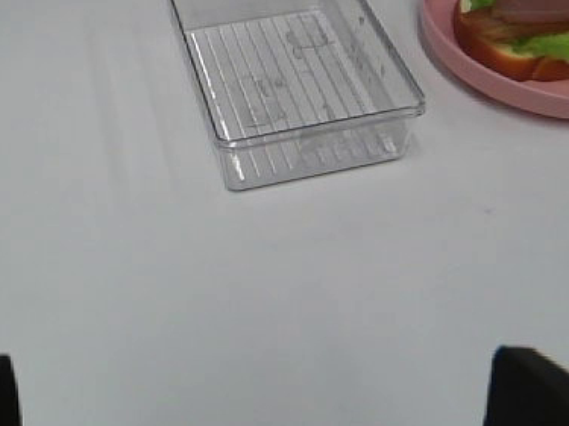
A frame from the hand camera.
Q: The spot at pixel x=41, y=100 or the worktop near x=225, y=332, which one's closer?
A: The worktop near x=225, y=332, it seems.
